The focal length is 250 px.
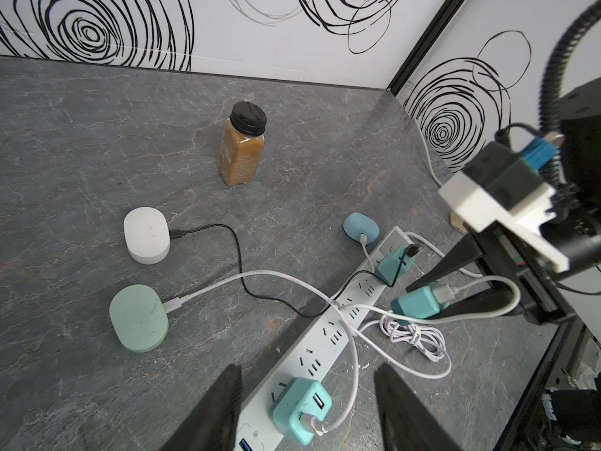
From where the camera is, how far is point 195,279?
297mm

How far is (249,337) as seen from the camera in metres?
0.288

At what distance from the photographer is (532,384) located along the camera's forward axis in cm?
41.9

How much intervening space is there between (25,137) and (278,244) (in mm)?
317

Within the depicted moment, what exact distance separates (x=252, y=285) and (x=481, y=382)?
0.382 m

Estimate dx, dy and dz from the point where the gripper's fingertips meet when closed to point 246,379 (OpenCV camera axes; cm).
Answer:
(-6.0, 10.1, 17.2)

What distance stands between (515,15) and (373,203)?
0.538 meters

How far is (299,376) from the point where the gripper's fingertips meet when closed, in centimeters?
18.9

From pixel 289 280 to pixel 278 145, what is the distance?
24.1 centimetres

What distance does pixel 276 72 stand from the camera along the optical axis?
0.587m

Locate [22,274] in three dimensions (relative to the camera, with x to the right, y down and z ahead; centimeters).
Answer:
(-25.8, 4.2, 24.1)

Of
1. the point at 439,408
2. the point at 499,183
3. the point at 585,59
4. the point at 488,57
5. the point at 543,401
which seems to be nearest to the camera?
the point at 499,183

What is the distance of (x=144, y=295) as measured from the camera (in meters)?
0.247

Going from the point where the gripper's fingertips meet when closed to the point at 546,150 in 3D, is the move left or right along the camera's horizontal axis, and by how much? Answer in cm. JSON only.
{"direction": "right", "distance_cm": 15.5}

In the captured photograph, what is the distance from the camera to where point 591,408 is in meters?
0.348

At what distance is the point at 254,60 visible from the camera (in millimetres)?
543

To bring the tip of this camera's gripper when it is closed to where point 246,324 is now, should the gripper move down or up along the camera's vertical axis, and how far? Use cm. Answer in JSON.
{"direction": "down", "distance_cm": 5.6}

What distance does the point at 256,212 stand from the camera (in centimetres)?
37.4

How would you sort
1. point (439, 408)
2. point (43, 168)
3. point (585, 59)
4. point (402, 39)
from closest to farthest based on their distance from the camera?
point (43, 168)
point (439, 408)
point (585, 59)
point (402, 39)

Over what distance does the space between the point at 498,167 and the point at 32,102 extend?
1.651ft

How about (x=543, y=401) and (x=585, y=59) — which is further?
(x=585, y=59)

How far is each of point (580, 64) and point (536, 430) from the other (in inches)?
25.42

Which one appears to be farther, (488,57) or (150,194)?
(488,57)

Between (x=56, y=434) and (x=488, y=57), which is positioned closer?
(x=56, y=434)

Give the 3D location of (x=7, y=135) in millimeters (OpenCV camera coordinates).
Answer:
(-330, -95, 295)

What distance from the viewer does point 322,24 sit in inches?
21.76

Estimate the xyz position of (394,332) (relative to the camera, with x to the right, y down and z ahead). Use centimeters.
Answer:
(13.3, 14.1, 34.9)
